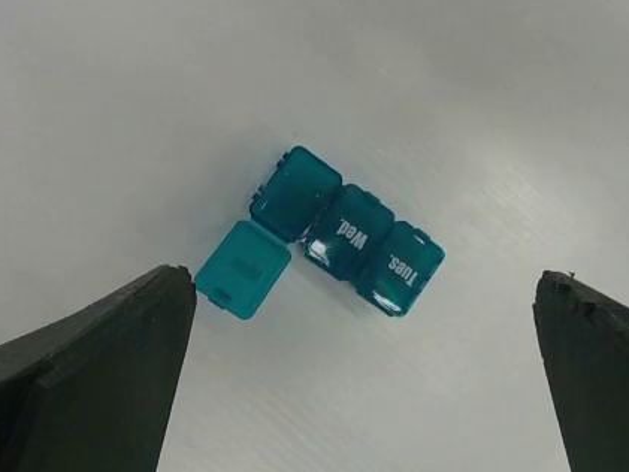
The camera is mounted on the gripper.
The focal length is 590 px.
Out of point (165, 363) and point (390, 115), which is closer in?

Point (165, 363)

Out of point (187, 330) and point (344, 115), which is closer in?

Point (187, 330)

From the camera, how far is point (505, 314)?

0.295 meters

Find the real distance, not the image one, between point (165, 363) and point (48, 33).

0.201 meters

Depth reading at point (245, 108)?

0.281 meters

